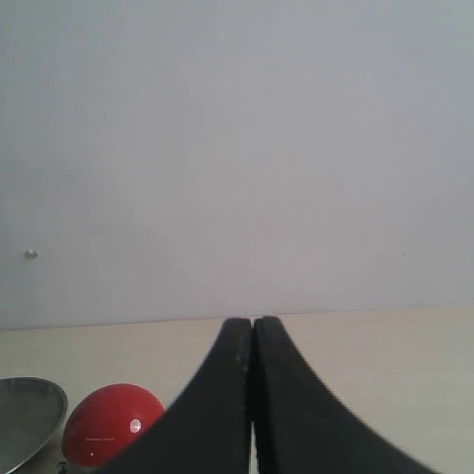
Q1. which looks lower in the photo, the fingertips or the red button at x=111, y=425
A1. The red button at x=111, y=425

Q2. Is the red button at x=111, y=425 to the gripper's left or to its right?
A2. Left

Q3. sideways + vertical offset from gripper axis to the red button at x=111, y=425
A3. Left 11.3 centimeters; down 23.2 centimeters

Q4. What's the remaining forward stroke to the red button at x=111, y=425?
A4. Around 22.6 centimeters

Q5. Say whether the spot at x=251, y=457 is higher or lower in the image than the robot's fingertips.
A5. Lower

